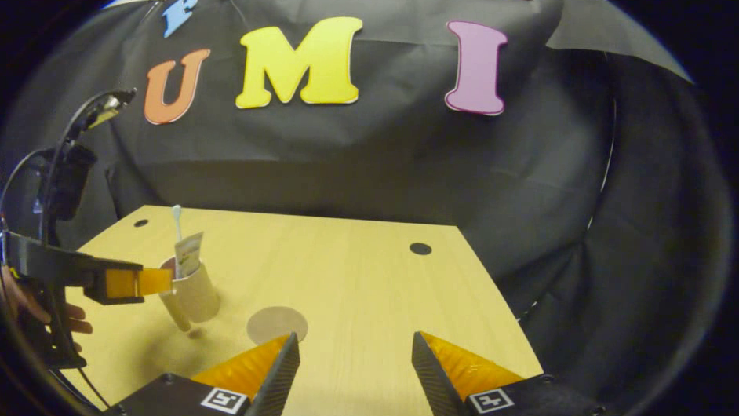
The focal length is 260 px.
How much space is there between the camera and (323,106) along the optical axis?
59.0 centimetres

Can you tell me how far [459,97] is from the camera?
542 millimetres

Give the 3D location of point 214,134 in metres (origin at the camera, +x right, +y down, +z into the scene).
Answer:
(-0.444, -0.253, 0.602)

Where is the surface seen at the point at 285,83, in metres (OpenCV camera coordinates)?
(-0.216, -0.381, 0.568)

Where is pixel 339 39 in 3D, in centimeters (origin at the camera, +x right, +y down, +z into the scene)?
(-7.1, -50.4, 51.4)

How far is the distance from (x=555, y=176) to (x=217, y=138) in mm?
960

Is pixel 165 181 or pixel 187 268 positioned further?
pixel 165 181

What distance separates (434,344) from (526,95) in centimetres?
68.7

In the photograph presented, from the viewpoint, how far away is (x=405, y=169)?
636mm

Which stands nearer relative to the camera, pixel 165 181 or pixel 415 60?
pixel 415 60

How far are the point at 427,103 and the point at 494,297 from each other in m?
0.514

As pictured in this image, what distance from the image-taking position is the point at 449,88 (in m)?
0.537

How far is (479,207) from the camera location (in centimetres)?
65.2

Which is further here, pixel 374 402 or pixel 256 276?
pixel 256 276

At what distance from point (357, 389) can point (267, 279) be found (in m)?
0.275

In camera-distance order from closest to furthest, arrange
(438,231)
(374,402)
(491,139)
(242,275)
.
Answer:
(374,402), (242,275), (491,139), (438,231)

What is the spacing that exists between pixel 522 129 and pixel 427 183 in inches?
12.38

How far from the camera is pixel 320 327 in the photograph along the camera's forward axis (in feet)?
1.065

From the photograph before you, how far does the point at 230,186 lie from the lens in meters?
0.661

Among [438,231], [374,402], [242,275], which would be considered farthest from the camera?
[438,231]

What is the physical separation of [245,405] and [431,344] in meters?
0.102

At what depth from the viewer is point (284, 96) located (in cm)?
58.3

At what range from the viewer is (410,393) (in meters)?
0.222
